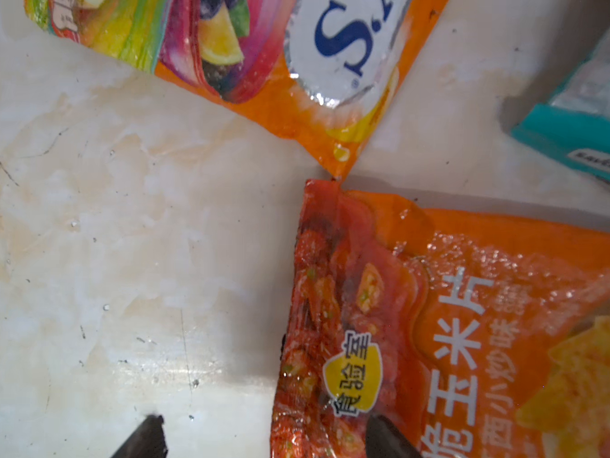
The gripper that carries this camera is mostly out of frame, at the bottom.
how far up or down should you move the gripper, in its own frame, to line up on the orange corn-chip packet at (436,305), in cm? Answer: Up: 2.1 cm
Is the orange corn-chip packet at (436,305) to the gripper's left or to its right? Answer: Right
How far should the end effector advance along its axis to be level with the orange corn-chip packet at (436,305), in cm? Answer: 3.1 cm
